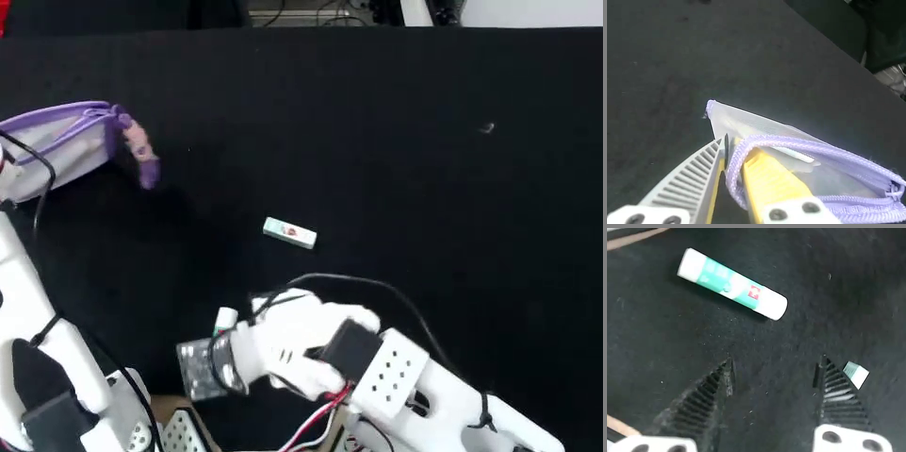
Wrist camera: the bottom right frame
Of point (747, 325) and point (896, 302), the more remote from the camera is point (896, 302).
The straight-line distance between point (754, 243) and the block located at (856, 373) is 15.2cm.
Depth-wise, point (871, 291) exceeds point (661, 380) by 3.4cm.
